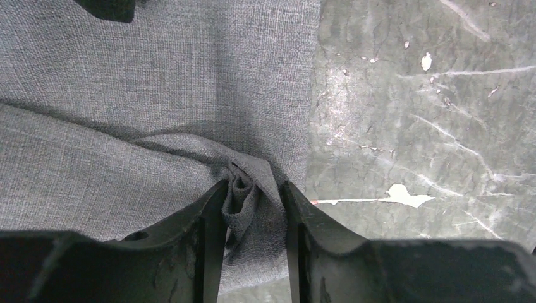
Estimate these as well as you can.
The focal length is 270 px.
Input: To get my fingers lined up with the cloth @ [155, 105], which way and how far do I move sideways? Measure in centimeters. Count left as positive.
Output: 4.7
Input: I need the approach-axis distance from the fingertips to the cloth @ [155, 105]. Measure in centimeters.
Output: 1.8
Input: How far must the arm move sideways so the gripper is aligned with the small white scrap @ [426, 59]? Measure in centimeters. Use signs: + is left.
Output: -8.7
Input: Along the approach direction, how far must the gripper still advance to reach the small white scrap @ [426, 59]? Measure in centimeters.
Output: 4.5
